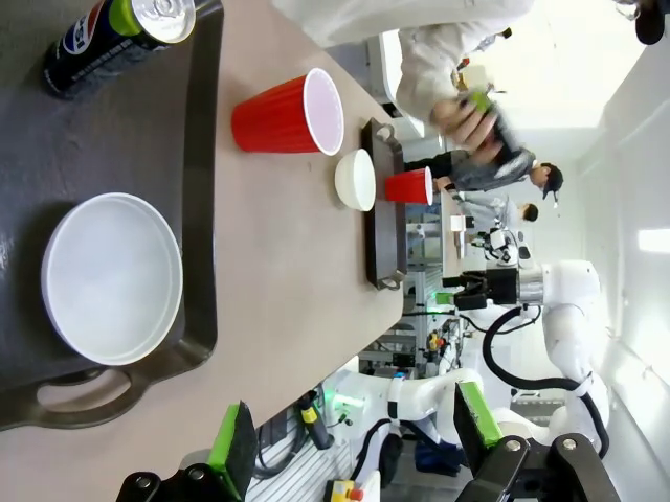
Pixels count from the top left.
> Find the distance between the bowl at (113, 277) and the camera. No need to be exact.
10 inches
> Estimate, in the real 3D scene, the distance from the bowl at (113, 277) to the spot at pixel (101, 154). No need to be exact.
4 inches
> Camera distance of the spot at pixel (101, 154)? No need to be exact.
10 inches
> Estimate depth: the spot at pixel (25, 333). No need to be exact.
8 inches
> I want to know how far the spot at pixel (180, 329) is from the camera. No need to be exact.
13 inches
